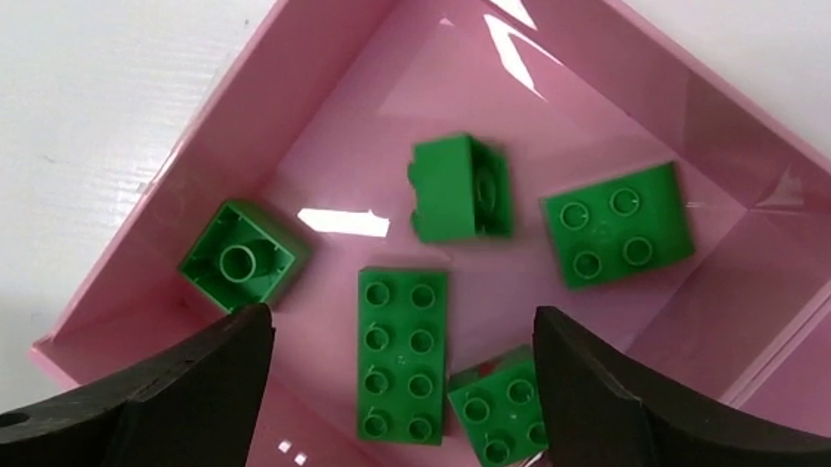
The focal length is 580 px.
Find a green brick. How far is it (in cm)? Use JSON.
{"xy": [621, 226], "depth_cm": 18.4}
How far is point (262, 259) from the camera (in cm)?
19.9
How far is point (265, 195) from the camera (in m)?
0.21
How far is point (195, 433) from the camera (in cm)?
10.4
